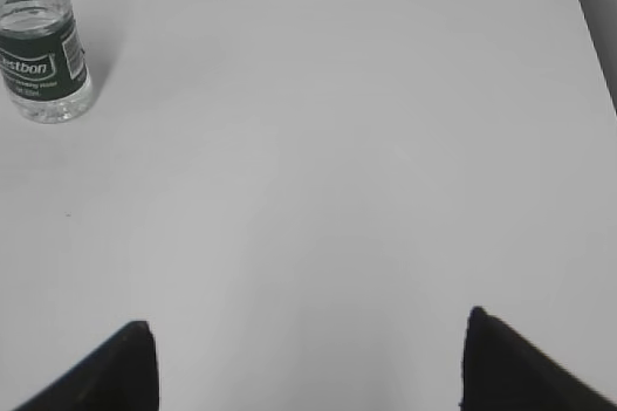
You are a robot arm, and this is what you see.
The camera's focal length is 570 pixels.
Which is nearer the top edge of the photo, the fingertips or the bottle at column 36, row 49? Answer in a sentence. The bottle at column 36, row 49 is nearer the top of the photo than the fingertips.
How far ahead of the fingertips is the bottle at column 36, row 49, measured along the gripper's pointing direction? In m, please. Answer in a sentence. The bottle at column 36, row 49 lies ahead of the gripper tips, along the gripper axis, by 0.332 meters.
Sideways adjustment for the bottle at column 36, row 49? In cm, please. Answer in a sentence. Centering the tool tip on the bottle at column 36, row 49 calls for a sideways translation of 18.8 centimeters left.
